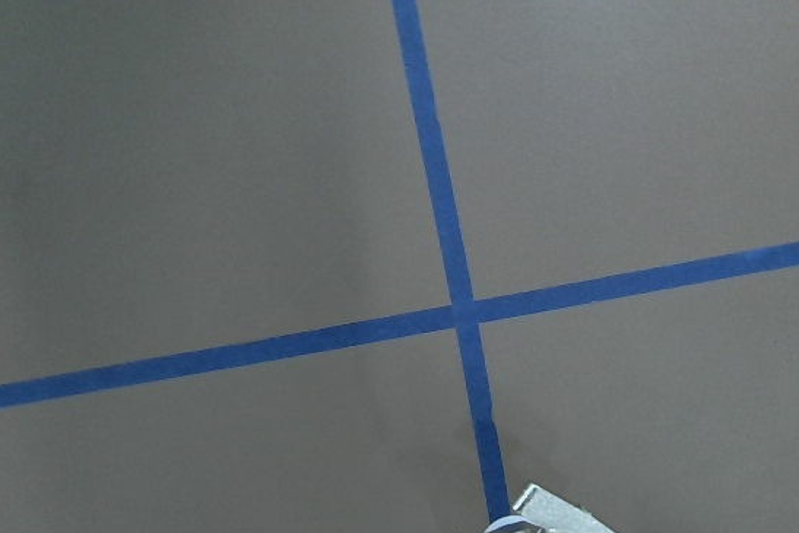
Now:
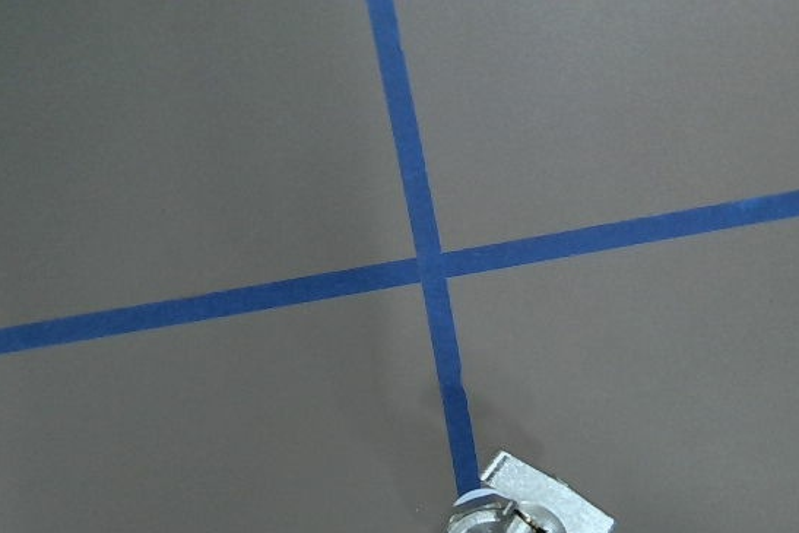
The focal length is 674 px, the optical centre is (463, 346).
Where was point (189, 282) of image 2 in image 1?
[246, 329]
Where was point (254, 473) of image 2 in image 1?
[304, 502]
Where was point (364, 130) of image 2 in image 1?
[404, 192]
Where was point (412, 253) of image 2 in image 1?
[447, 301]
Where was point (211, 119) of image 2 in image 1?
[267, 183]
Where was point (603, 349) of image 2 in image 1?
[623, 387]
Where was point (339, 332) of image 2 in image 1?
[381, 373]
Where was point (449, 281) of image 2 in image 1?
[481, 326]
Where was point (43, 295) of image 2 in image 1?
[115, 341]
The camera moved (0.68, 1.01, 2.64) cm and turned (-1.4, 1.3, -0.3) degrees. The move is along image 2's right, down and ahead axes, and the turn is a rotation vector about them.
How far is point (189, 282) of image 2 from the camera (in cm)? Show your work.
Match in image 1: (246, 329)
Lens distortion: small
With the camera's turn undone = (246, 329) rotated by (1.4, -1.3, 0.3) degrees = (229, 311)
Disparity in x = 229 - 189 = 40 px
Pixels from centre = 229 - 463 = -234 px
Depth = (focal length × move right - pixels from centre × move ahead) / disparity = (674 × 0.68 - (-234) × 2.64) / 40 = (458.32 - (-617.76)) / 40 = 1076.08 / 40 = 26.9 cm
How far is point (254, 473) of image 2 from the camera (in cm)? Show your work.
Match in image 1: (304, 502)
Lens distortion: small
With the camera's turn undone = (304, 502) rotated by (1.4, -1.3, 0.3) degrees = (288, 485)
Disparity in x = 288 - 254 = 34 px
Pixels from centre = 288 - 463 = -175 px
Depth = (focal length × move right - pixels from centre × move ahead) / disparity = (674 × 0.68 - (-175) × 2.64) / 34 = (458.32 - (-462)) / 34 = 920.32 / 34 = 27.1 cm
